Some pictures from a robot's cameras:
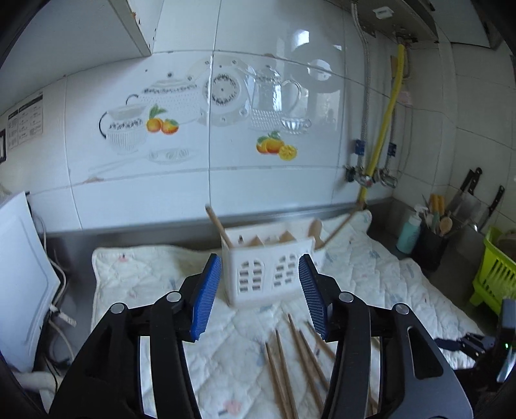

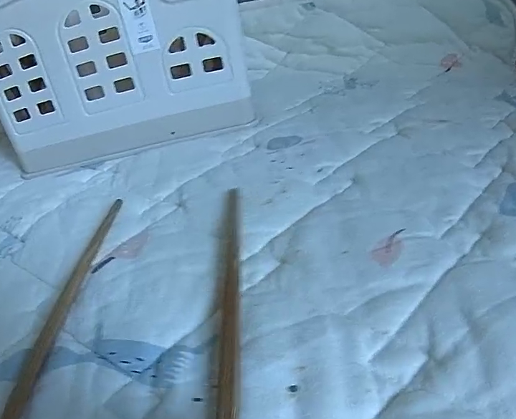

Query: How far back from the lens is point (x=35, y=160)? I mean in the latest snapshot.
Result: 31.7 centimeters
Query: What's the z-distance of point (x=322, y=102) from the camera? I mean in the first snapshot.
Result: 41.3 centimeters
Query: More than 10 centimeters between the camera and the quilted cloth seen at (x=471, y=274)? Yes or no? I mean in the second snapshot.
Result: yes
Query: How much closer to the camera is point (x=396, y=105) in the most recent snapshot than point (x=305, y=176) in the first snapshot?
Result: 14.6 centimeters
